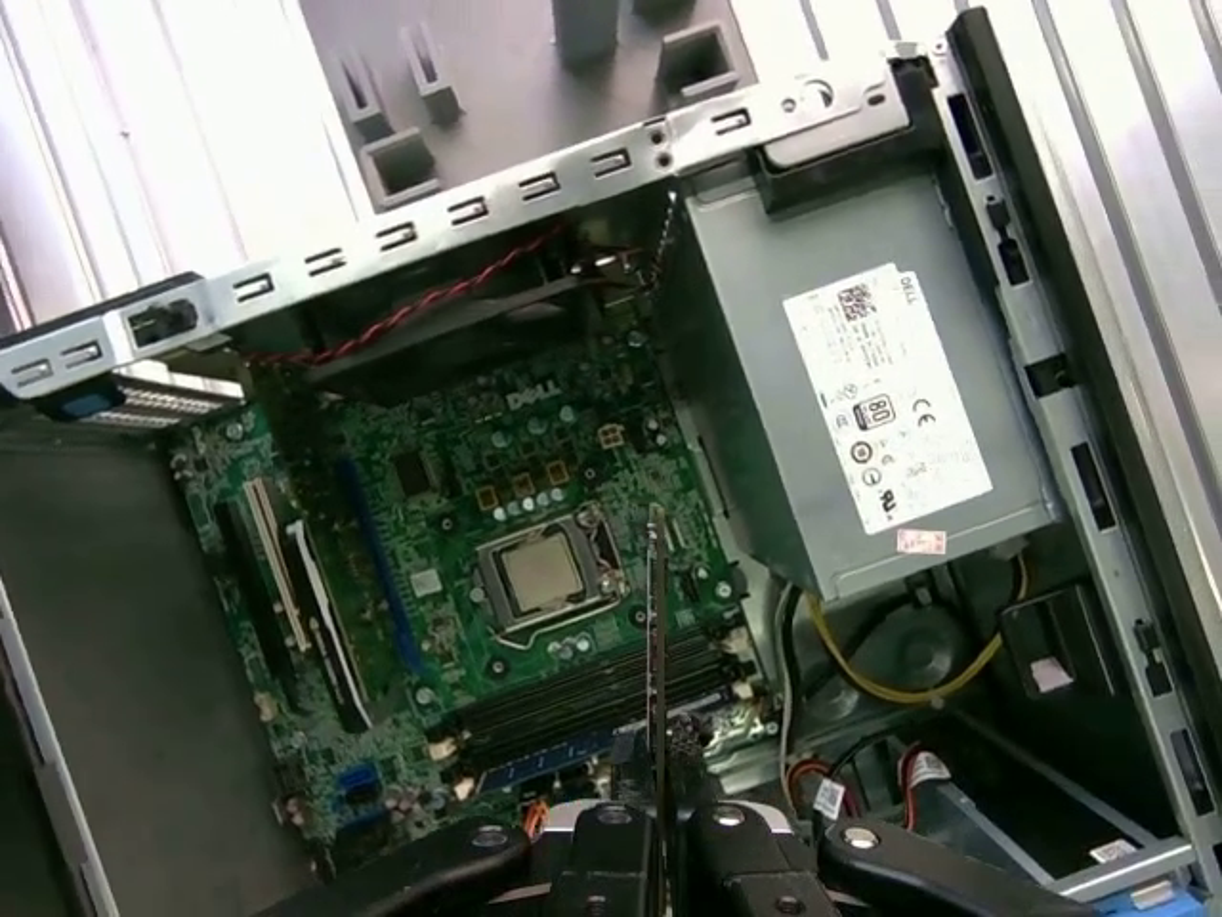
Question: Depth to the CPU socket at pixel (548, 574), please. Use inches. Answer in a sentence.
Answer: The camera is separated from the CPU socket at pixel (548, 574) by 14.5 inches.

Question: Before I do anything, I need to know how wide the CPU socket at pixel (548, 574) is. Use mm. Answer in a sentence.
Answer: To fit around the CPU socket at pixel (548, 574), the fingers should spread 66 millimetres.

